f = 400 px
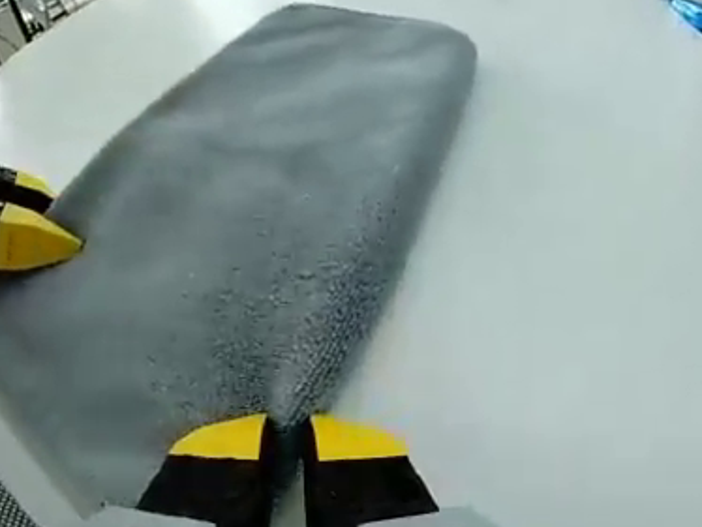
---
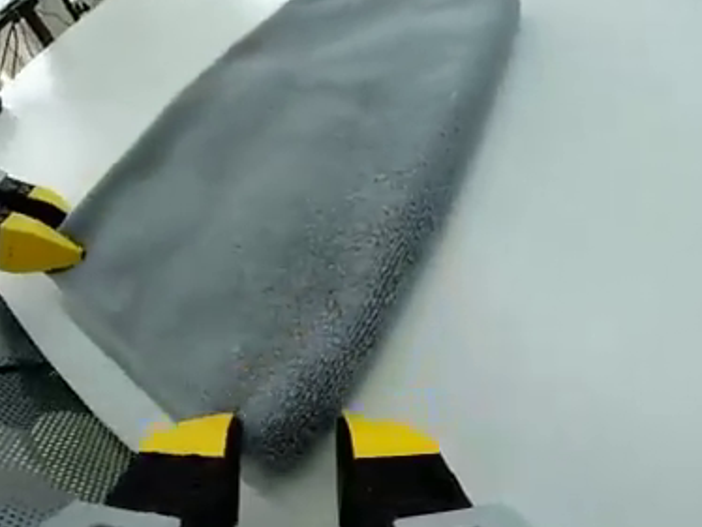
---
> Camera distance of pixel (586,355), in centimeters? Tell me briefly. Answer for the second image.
Depth: 13.1 centimeters.
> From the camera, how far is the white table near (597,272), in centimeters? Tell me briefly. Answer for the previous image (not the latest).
That's 16.1 centimeters.
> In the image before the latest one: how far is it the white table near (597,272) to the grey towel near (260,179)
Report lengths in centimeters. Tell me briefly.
They're about 16.7 centimeters apart.
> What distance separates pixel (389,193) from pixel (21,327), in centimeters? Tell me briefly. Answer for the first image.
Around 17.9 centimeters, point to point.
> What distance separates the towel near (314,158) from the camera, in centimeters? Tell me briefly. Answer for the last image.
It's 17.9 centimeters away.
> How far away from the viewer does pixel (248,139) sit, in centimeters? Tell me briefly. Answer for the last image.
Somewhere near 19.2 centimeters.
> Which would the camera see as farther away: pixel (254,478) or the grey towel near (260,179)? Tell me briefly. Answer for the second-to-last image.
Probably the grey towel near (260,179).
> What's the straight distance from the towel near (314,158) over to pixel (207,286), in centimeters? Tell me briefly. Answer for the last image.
7.6 centimeters or so.
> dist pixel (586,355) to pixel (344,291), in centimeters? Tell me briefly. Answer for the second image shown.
Around 9.9 centimeters.
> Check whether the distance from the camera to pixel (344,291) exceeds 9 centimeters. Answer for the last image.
Yep.
